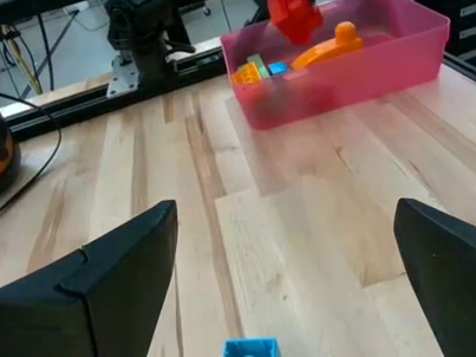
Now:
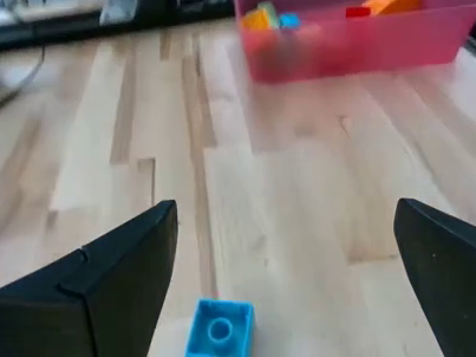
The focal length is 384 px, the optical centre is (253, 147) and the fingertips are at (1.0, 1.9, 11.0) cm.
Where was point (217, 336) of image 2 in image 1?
out of view
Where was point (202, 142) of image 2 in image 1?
[213, 193]
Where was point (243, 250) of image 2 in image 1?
[263, 290]
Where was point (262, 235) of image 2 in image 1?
[278, 273]
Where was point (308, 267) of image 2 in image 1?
[324, 296]
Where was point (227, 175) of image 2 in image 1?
[239, 221]
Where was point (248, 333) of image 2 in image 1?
out of view
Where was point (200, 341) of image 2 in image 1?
out of view
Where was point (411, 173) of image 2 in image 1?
[410, 192]
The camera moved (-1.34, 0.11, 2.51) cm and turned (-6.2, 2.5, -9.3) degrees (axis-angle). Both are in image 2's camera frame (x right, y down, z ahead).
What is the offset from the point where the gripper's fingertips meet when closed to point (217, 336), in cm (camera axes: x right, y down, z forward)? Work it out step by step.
Match in image 1: out of view, so can't triangulate
Depth by eye ≈ 20.5 cm
Right of the camera = (x − centre x) × depth ÷ focal length = (217 − 253) × 20.5 ÷ 384 = -1.9 cm
Down from the camera = (y − centre y) × depth ÷ focal length = (336 − 147) × 20.5 ÷ 384 = 10.1 cm
Offset = (right, down, depth) − fingertips = (-1.9, 10.1, 20.5) − (1.0, 1.9, 11.0) = (-2.9, 8.2, 9.5) cm
If I closed now, would that point be between the fingertips? no
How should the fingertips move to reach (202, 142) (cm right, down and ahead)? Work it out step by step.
Match in image 1: (213, 193)
Lens distortion: small
Without the rotation = (213, 193) rotated by (6.2, -2.5, 9.3) degrees = (193, 143)
Shift in x = 193 − 202 = -9 px, too small to triangulate
Depth by eye ≈ 35.8 cm
Right of the camera = (x − centre x) × depth ÷ focal length = (202 − 253) × 35.8 ÷ 384 = -4.8 cm
Down from the camera = (y − centre y) × depth ÷ focal length = (142 − 147) × 35.8 ÷ 384 = -0.5 cm
Offset = (right, down, depth) − fingertips = (-4.8, -0.5, 35.8) − (1.0, 1.9, 11.0) = (-5.8, -2.4, 24.8) cm
If I closed now, would that point be between the fingertips? no
